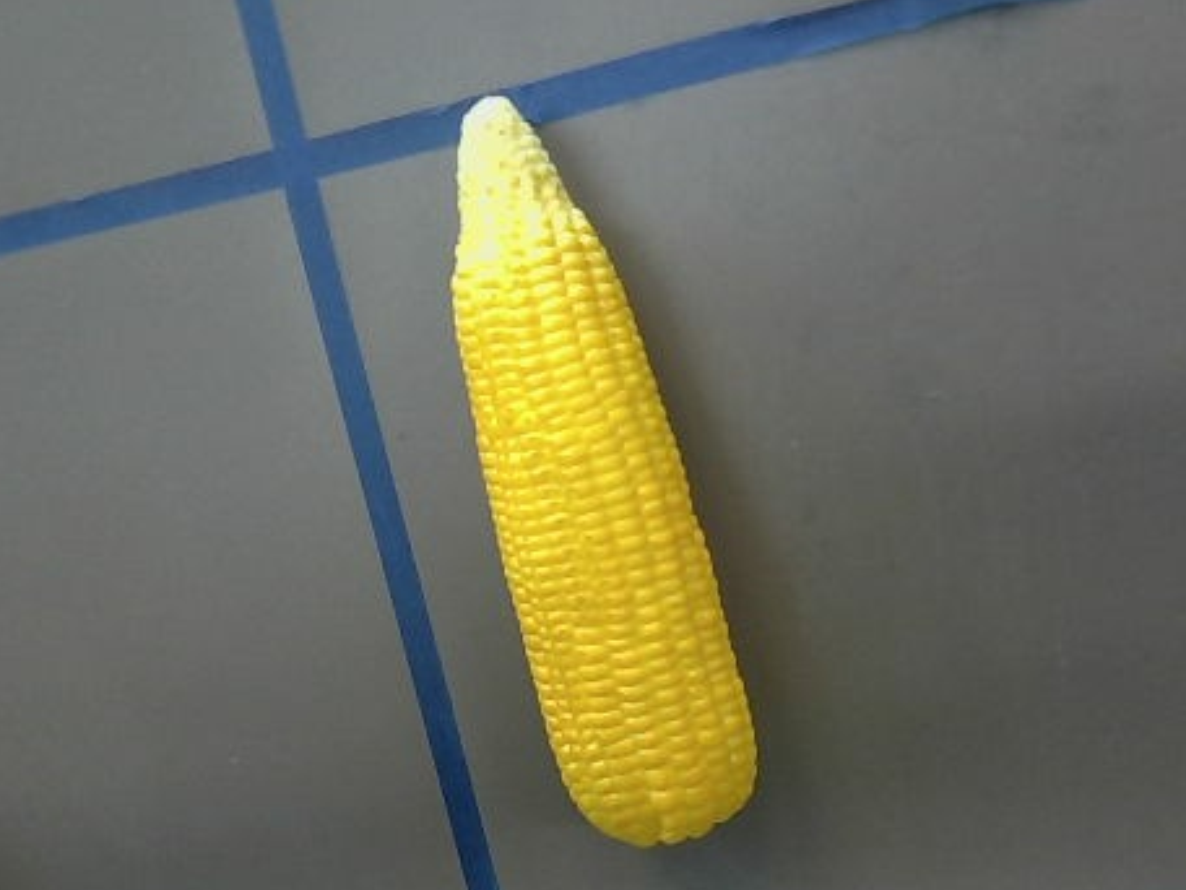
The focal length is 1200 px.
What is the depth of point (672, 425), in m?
0.31
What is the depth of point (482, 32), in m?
0.30
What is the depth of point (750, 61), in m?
0.29
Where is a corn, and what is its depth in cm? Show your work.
Position in the image: (607, 563)
Edge pixels: (483, 100), (680, 839)
Size in pixels = sqrt((680 - 483)^2 + (839 - 100)^2) = 765 px
Real size: about 18.1 cm
Depth = focal length * real size / size in pixels = 1200 * 18.1 / 765 = 28.4 cm
